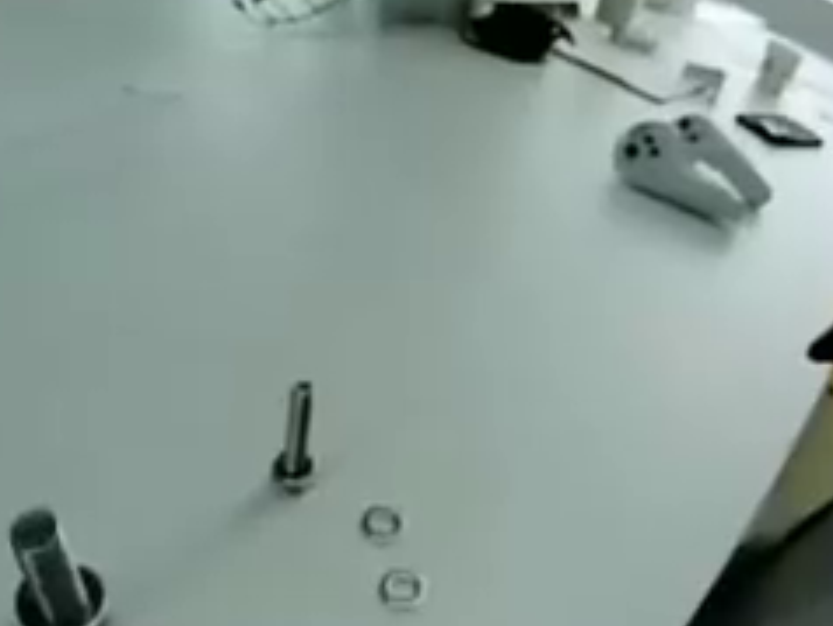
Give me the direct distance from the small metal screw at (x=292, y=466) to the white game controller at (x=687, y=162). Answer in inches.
19.0 inches.
